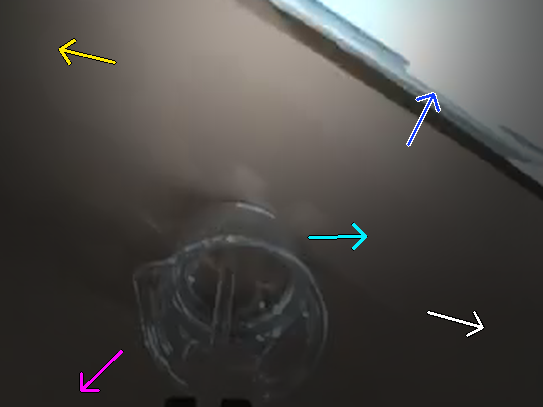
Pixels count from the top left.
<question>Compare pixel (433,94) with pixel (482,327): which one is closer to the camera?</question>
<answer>Pixel (433,94)</answer>
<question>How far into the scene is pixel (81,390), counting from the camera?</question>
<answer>11.2 inches</answer>
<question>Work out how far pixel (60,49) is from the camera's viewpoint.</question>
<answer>10.2 inches</answer>
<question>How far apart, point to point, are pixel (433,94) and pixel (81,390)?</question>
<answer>7.6 inches</answer>
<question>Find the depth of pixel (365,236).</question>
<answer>10.9 inches</answer>
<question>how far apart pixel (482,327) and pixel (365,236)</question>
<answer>2.6 inches</answer>
